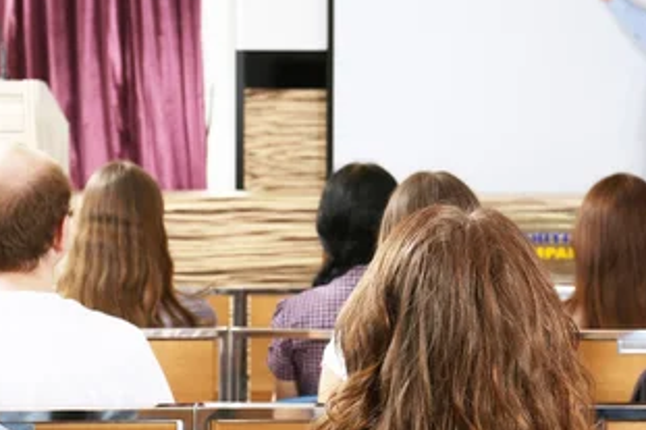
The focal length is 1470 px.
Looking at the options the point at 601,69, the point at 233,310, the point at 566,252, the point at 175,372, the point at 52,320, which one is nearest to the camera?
the point at 52,320

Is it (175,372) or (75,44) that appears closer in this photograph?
(175,372)

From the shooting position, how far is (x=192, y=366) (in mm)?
3137

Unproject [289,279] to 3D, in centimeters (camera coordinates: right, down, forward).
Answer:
(-13, 26, 599)

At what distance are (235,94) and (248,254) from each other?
2259mm

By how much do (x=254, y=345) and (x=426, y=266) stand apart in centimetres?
281

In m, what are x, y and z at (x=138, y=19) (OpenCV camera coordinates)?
(-1.34, -1.42, 10.75)

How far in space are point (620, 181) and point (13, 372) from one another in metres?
1.57

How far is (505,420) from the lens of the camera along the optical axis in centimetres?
132

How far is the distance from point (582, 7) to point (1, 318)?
5601 mm

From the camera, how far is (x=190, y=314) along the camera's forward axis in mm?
3621

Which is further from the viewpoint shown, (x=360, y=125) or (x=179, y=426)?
(x=360, y=125)

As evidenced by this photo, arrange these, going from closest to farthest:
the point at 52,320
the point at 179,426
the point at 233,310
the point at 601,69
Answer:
1. the point at 179,426
2. the point at 52,320
3. the point at 233,310
4. the point at 601,69

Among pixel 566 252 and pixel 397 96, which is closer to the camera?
pixel 566 252

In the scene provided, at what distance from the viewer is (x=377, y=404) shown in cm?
137

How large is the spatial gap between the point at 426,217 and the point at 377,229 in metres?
2.26

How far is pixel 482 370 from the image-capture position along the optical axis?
1319 millimetres

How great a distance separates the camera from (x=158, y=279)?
11.7 feet

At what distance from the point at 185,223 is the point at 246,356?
1783 mm

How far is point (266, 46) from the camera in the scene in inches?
316

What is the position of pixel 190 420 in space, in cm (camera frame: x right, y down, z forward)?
(-19, 30, 212)

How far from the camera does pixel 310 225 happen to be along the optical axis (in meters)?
6.01

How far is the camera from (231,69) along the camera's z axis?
9.94m
